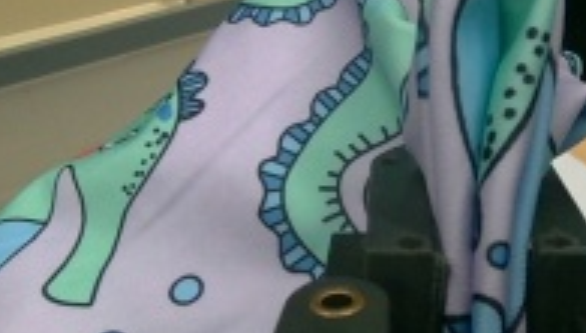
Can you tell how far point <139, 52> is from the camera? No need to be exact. 32 cm
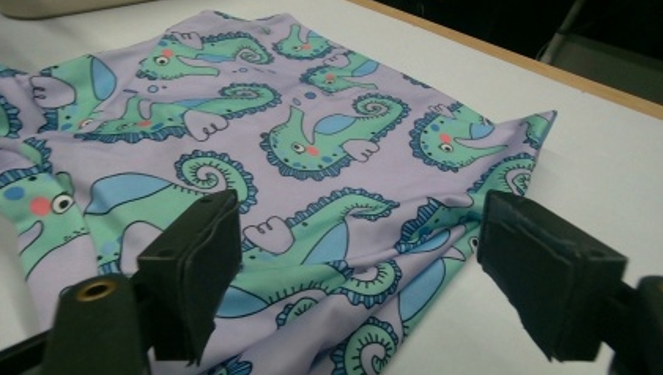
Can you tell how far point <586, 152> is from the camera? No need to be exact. 27 cm
